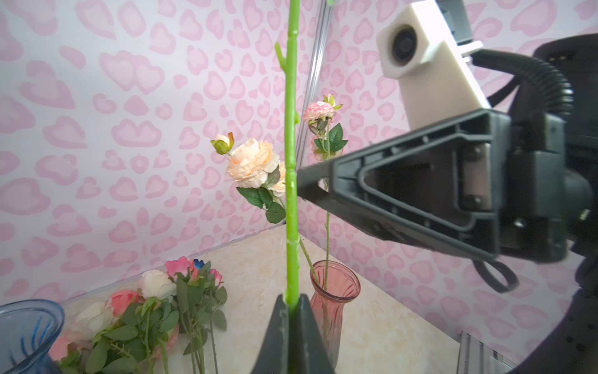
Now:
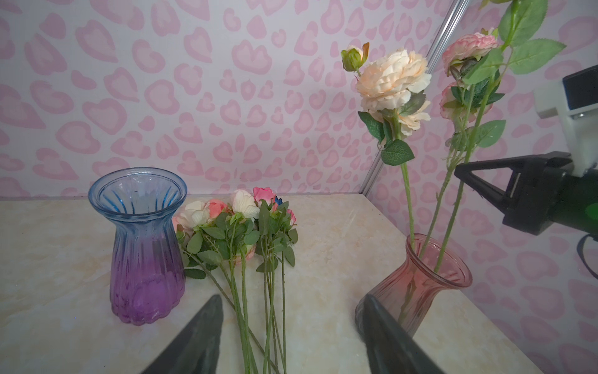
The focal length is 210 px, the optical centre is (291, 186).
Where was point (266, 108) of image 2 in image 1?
[165, 176]
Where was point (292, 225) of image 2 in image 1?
[219, 284]
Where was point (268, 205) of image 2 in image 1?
[185, 276]
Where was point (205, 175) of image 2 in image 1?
[103, 264]
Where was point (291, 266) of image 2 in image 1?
[224, 329]
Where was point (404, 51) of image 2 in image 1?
[255, 144]
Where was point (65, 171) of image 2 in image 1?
out of view
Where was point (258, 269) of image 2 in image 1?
[185, 352]
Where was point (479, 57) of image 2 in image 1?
[325, 118]
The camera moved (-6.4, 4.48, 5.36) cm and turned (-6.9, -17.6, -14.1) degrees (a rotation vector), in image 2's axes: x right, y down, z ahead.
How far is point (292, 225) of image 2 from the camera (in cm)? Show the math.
Match in image 1: (219, 284)
Lens distortion: small, but non-square pixels can throw off triangulation
Depth by eye ~ 61.3 cm
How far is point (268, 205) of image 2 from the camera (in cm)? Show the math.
Match in image 1: (185, 276)
Lens distortion: small, but non-square pixels can throw off triangulation
Depth by eye ~ 52.2 cm
